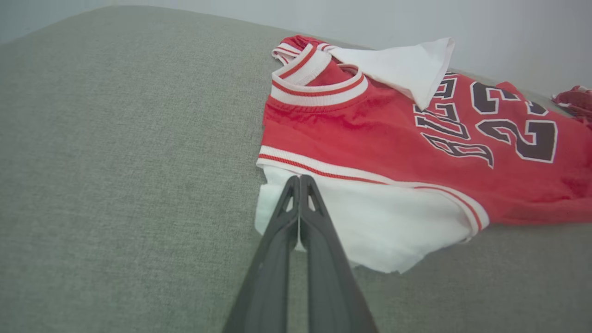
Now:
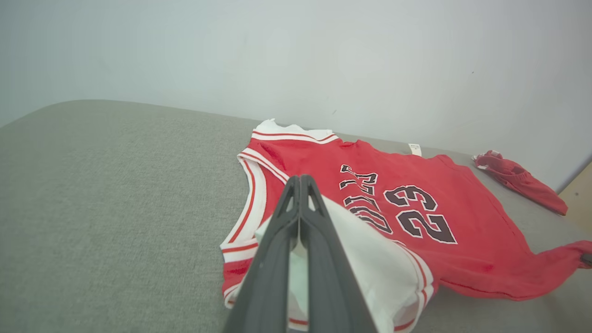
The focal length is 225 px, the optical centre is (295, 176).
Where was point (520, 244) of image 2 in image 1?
out of view
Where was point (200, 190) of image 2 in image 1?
[252, 75]
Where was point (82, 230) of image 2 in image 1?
[133, 95]
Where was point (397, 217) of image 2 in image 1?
[476, 127]
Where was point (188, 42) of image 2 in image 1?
out of view
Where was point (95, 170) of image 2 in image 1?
[142, 51]
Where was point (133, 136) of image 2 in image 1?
[179, 29]
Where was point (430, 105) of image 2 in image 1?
[508, 34]
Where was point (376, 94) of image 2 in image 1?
[445, 14]
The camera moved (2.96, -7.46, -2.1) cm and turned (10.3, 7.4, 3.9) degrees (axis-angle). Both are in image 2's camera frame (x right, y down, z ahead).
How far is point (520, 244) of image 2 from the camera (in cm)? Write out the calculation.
In image 1: out of view, so can't triangulate
Depth by eye: about 31.3 cm
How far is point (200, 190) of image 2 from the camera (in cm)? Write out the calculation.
In image 1: (252, 75)
Lens distortion: small
Without the rotation = (252, 75) rotated by (-10.3, -7.4, -3.9) degrees = (219, 122)
Parallax in y = 122 - 190 = -68 px
Pixels from centre = 122 - 176 = -54 px
Depth = (focal length * move down - pixels from centre * move ahead) / parallax = (225 * (-7.46) - (-54) * (-2.1)) / (-68) = (-1678.5 - 113.4) / (-68) = -1791.9 / (-68) = 26.4 cm
